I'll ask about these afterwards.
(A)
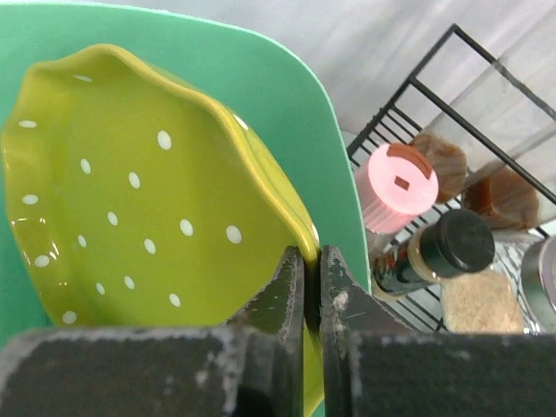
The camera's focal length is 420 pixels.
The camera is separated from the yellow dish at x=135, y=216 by 20.8 cm.
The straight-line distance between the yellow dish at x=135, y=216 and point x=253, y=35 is 11.5 cm.
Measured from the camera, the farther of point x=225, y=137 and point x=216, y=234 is point x=216, y=234.
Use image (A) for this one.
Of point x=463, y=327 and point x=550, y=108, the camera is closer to point x=550, y=108.
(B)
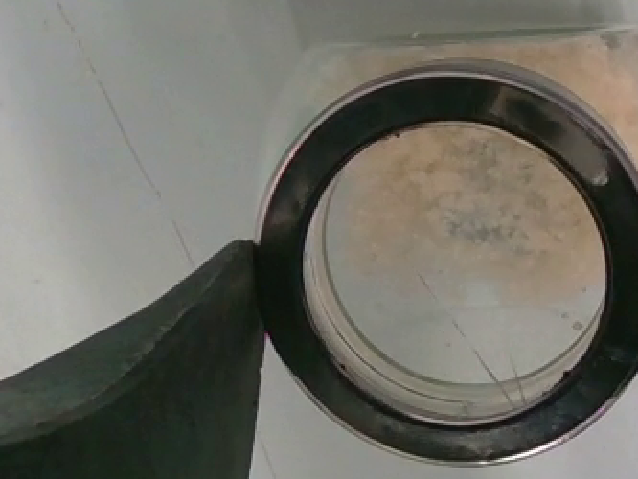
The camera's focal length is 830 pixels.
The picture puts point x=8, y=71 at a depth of 26.3 cm.
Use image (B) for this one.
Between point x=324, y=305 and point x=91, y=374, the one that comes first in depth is point x=91, y=374.
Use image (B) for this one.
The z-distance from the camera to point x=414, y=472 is 26.7 cm.
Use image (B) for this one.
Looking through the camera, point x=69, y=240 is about 27.4 cm away.
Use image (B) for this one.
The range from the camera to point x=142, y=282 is 27.2 cm.
